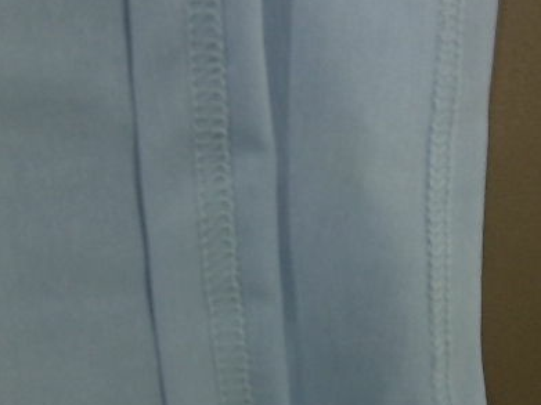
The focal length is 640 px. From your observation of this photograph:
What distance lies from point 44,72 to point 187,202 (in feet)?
0.126

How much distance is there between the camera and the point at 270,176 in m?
0.144

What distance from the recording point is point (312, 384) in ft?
0.490

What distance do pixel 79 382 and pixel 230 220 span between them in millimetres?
48

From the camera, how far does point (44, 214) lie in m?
0.135

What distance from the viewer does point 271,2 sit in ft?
0.467

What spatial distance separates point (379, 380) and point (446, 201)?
47 mm

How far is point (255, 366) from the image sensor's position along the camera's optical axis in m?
0.146

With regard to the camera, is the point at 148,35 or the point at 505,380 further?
the point at 505,380

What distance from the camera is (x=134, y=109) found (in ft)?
0.455

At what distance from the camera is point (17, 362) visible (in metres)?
0.136

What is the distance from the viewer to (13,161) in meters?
0.133

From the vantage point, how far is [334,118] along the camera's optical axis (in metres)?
0.147

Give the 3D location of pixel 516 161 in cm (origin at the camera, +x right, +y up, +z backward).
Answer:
(6.3, 1.1, -16.1)

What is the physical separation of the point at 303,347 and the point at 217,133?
5.3 centimetres

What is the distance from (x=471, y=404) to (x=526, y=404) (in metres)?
0.018

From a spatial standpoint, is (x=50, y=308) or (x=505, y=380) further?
(x=505, y=380)

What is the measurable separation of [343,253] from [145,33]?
0.065 m

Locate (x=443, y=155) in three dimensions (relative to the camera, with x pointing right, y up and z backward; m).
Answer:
(0.042, 0.011, -0.153)

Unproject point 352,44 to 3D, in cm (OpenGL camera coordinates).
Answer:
(1.9, 3.6, -14.6)
